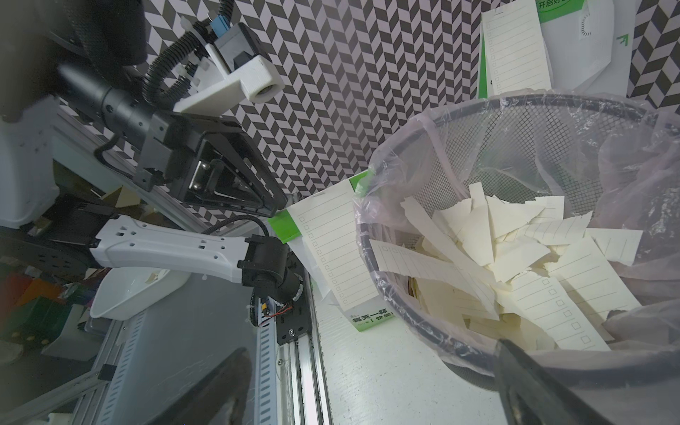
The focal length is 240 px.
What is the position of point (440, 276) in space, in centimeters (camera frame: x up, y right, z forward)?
(-4.8, 8.1, 21.9)

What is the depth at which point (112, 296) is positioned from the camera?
0.687 metres

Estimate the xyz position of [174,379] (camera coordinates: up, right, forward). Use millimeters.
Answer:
(-325, -392, 517)

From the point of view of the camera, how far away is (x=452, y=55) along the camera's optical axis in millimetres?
609

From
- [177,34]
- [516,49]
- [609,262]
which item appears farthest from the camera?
[177,34]

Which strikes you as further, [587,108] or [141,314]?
[141,314]

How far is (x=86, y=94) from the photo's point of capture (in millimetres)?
206

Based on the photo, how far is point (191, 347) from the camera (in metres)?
0.550

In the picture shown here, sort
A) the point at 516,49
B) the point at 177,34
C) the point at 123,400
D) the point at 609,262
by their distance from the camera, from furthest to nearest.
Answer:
1. the point at 123,400
2. the point at 177,34
3. the point at 516,49
4. the point at 609,262

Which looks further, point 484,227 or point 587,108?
point 484,227

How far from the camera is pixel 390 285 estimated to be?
170mm

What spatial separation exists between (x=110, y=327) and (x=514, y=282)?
0.969 m

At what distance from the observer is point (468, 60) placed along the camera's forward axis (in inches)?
24.74

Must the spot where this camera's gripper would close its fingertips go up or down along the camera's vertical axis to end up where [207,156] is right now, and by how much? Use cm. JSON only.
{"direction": "up", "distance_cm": 10.4}

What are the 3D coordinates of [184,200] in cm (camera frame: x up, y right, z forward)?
(1.7, -15.6, 21.9)

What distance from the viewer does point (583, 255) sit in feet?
0.700

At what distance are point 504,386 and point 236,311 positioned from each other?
0.605 metres

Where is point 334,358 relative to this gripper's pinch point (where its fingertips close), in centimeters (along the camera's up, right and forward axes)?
(-18.9, -3.9, 34.7)

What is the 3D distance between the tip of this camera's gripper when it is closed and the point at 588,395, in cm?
11.7

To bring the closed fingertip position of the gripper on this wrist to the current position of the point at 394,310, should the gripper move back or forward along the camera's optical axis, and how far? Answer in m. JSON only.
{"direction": "forward", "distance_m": 0.065}

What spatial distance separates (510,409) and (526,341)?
0.558 ft

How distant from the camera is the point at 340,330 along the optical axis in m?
0.466

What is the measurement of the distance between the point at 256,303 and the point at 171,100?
0.441m

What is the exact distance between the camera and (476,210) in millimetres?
306

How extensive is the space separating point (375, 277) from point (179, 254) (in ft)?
1.169

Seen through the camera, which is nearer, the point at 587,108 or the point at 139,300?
the point at 587,108

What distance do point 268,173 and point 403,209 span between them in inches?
5.89
